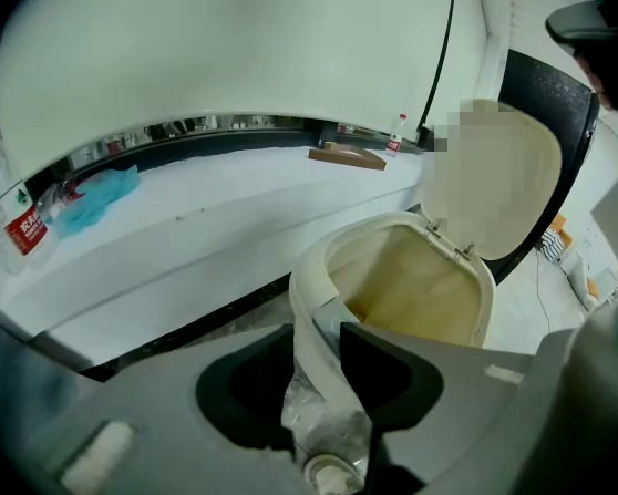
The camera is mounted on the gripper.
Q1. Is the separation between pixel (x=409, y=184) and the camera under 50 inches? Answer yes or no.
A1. yes

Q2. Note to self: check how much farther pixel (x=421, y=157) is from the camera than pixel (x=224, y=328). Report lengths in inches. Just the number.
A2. 26.0

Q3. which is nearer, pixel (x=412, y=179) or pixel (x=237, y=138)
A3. pixel (x=237, y=138)

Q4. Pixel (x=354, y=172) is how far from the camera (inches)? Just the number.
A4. 17.5

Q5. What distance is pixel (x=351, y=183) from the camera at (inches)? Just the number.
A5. 16.7

